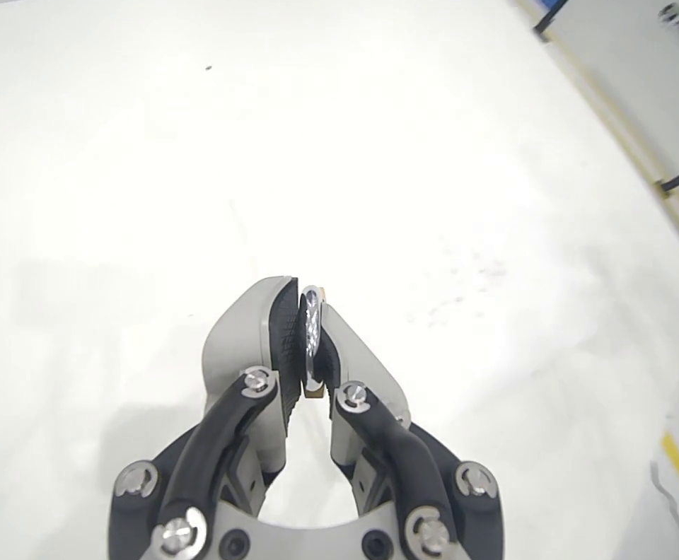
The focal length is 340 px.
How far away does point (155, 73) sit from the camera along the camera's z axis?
23.0cm

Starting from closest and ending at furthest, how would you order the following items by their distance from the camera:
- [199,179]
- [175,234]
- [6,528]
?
[6,528] → [175,234] → [199,179]

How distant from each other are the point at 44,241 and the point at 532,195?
42.3 cm

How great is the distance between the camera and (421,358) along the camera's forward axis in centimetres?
23.6

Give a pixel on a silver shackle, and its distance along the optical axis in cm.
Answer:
(312, 341), 11.2 cm

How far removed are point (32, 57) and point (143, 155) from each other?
9.6 cm

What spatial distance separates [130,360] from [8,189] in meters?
0.11

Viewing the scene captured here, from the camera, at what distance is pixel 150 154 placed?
0.20m

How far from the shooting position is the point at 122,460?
141mm

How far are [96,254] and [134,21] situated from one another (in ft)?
0.62

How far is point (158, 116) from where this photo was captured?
0.22 m

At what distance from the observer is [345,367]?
100 mm

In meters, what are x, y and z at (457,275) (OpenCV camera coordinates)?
(0.094, -0.003, 0.281)

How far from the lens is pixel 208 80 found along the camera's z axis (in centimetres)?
24.7

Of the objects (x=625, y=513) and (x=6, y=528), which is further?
(x=625, y=513)

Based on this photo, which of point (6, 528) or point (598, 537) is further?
point (598, 537)

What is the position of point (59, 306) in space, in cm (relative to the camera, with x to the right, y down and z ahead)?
(-13.9, 1.2, 15.3)

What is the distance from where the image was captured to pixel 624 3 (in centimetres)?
211.6
